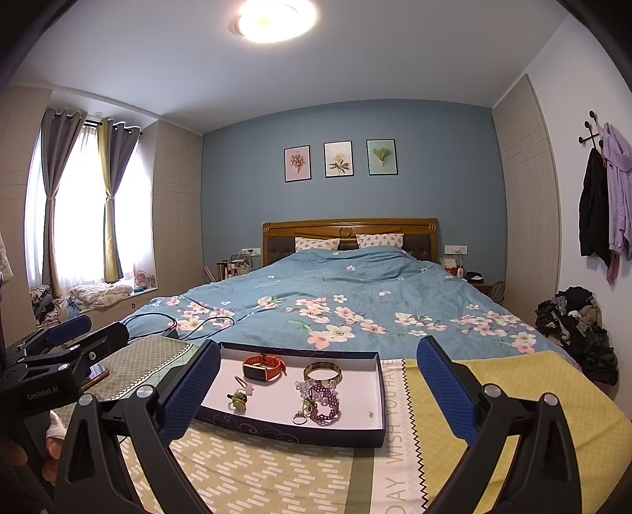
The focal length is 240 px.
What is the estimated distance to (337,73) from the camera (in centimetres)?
162.3

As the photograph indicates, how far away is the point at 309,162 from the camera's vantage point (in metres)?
2.384

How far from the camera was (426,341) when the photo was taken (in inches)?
3.94

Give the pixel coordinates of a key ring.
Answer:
(298, 417)

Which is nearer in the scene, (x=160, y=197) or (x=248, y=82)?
(x=248, y=82)

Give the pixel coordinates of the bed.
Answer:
[356, 285]

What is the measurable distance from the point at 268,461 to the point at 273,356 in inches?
8.46

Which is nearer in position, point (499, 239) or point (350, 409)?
point (350, 409)

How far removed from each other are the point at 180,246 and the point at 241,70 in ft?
6.530

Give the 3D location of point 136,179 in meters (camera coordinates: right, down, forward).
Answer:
(-2.055, -1.073, 2.034)

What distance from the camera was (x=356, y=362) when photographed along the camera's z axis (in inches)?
15.19

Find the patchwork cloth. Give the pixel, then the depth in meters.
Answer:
[277, 474], 0.179 meters

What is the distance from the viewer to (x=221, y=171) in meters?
2.661

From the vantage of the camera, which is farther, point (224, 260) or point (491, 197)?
point (224, 260)

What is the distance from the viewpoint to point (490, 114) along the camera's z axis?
5.753ft

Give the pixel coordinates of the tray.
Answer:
[379,395]

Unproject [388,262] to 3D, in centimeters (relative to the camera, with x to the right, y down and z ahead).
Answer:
(55.3, -8.7, 184.6)

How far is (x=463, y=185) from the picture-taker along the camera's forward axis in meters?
2.024

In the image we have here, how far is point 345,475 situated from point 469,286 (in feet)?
4.232

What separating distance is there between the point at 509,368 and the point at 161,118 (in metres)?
3.240

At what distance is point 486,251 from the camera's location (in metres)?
2.066
